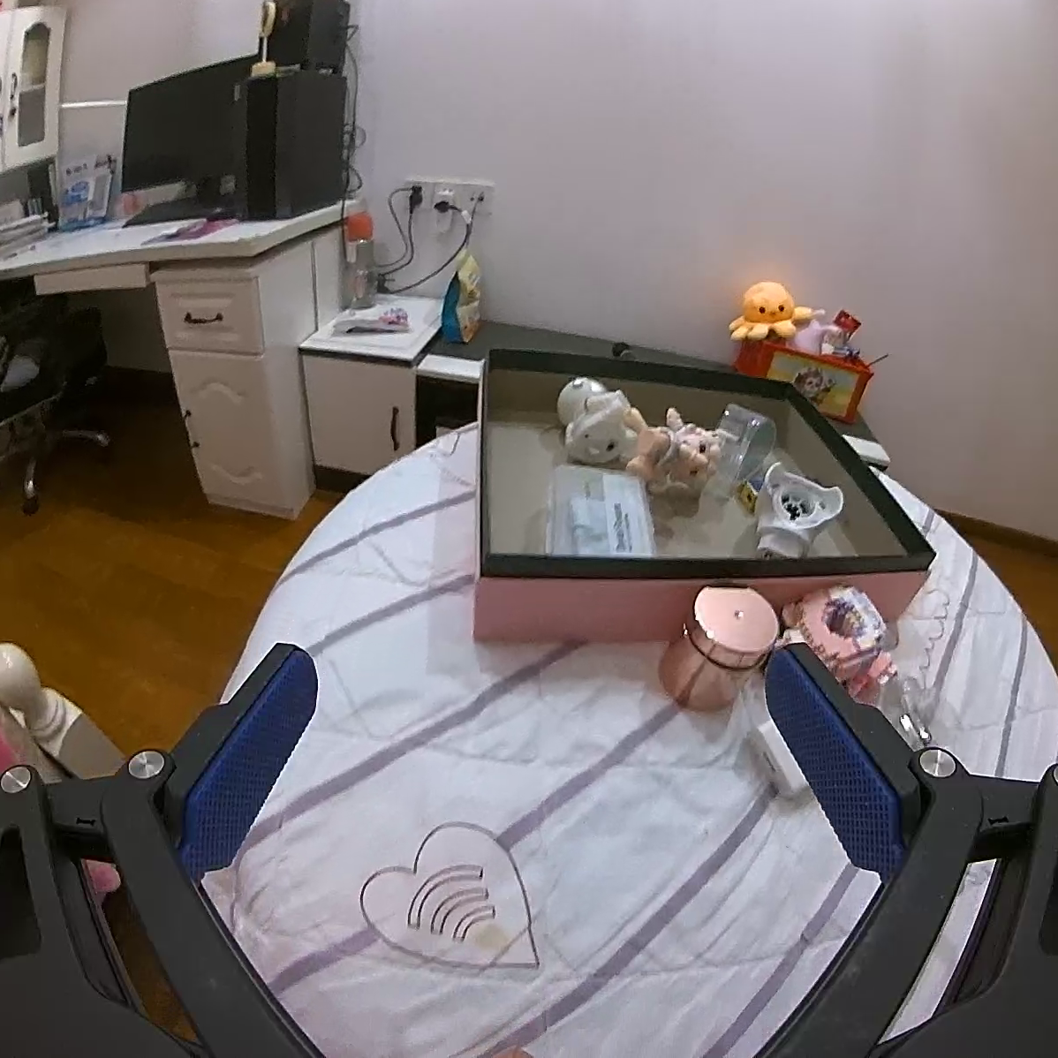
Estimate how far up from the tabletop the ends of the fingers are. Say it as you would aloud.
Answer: One hundred eighteen millimetres
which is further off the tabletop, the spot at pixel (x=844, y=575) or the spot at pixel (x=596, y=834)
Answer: The spot at pixel (x=844, y=575)
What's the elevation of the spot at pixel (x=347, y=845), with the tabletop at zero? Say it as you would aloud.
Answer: Zero millimetres
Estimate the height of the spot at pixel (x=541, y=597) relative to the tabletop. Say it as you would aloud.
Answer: Thirty-three millimetres
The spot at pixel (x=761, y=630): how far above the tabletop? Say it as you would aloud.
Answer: Forty-four millimetres
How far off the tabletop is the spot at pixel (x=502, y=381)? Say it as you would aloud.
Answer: Thirty-one millimetres
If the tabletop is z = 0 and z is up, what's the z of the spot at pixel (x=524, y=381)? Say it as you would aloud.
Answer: Thirty-two millimetres
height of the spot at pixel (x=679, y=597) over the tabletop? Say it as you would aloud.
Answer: Thirty-four millimetres
